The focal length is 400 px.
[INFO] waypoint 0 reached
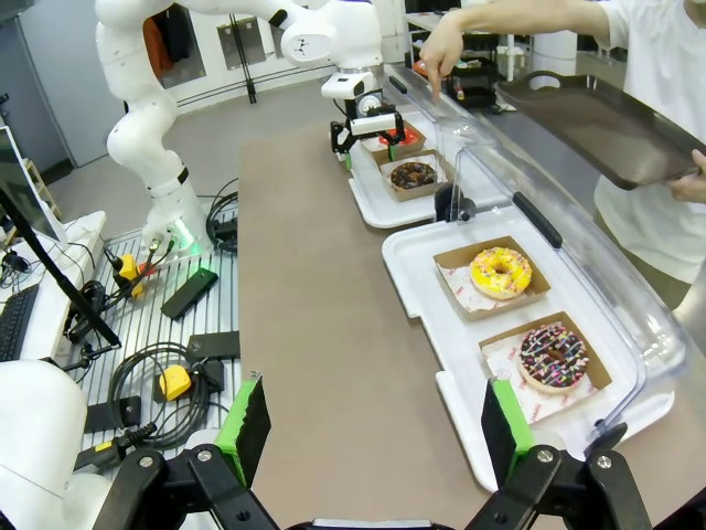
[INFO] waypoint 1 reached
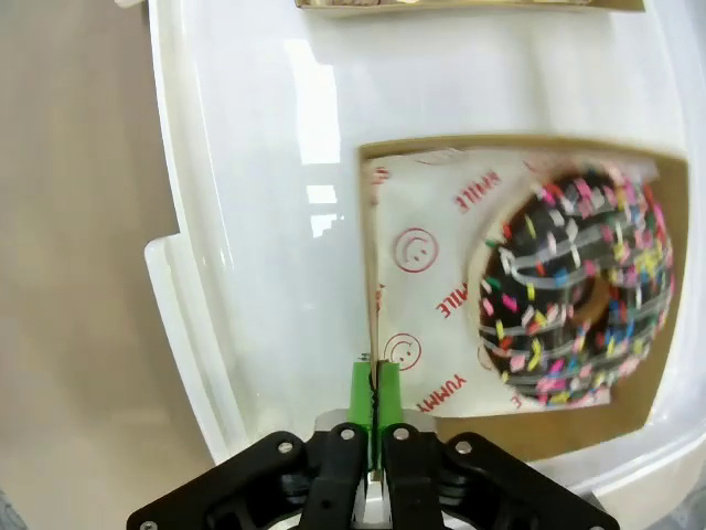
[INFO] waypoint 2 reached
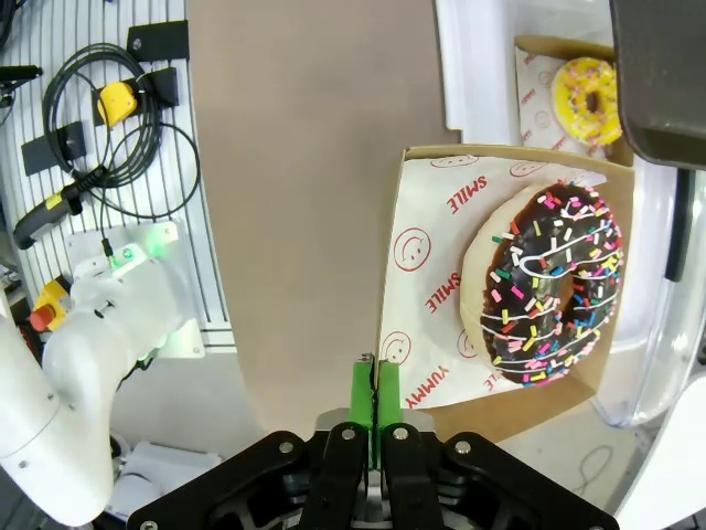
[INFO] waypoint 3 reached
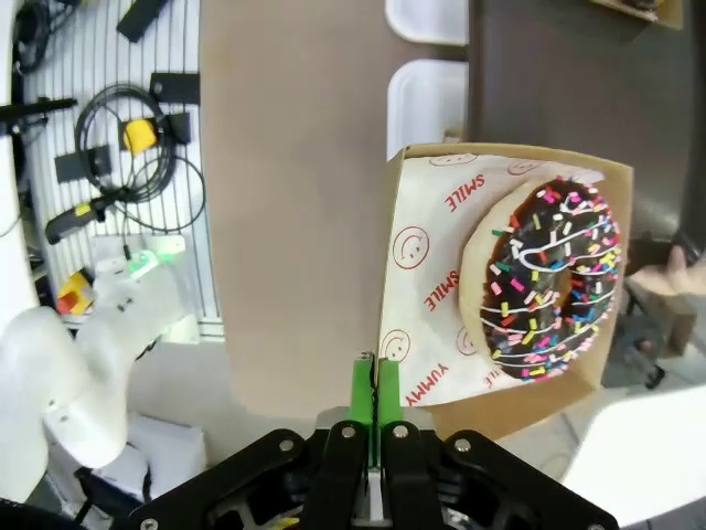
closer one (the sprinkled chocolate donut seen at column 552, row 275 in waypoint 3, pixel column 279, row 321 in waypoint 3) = The sprinkled chocolate donut seen at column 552, row 275 in waypoint 3.
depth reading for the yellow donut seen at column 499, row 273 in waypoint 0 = 59 centimeters.
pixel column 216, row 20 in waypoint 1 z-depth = 13 centimeters.
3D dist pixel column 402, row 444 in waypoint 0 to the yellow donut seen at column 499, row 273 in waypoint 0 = 30 centimeters.
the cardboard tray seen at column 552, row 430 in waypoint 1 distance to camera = 17 centimeters.
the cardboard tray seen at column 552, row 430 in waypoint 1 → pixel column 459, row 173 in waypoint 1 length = 13 centimeters.
